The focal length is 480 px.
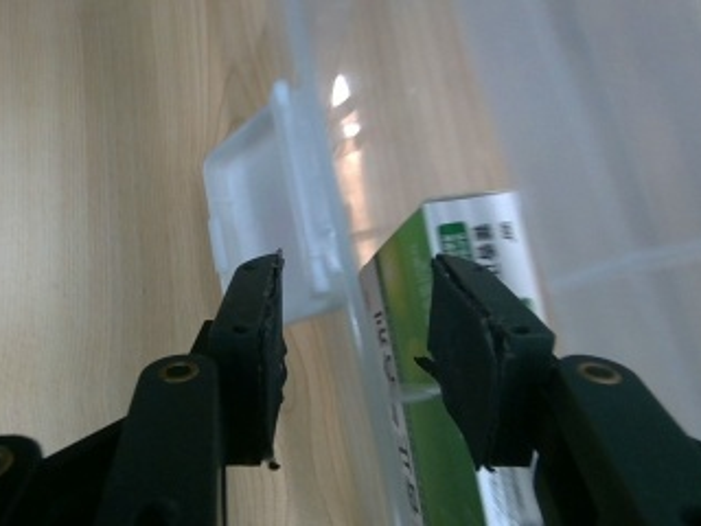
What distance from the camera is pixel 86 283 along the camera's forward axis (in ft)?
0.68

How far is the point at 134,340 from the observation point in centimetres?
20.5

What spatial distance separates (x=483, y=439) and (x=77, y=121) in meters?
0.23

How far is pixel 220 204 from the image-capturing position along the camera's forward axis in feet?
0.56

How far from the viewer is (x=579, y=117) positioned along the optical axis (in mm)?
269

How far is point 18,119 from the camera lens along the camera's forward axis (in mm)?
218

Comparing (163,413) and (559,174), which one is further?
(559,174)

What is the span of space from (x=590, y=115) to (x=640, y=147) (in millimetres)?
32

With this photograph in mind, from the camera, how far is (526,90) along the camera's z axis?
0.27m

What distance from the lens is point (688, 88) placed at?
0.28m

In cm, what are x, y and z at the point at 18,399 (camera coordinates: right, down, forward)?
(-14.1, 5.8, 19.1)

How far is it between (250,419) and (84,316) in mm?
164

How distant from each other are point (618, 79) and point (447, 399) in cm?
26.2

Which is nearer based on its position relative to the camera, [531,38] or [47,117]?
[47,117]

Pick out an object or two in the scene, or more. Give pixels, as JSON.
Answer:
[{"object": "white latch", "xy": [277, 207]}]

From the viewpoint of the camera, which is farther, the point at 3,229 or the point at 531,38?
the point at 531,38

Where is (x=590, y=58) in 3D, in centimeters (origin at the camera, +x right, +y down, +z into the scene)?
(13.6, -11.7, 28.0)

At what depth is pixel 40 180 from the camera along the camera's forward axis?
21.4cm
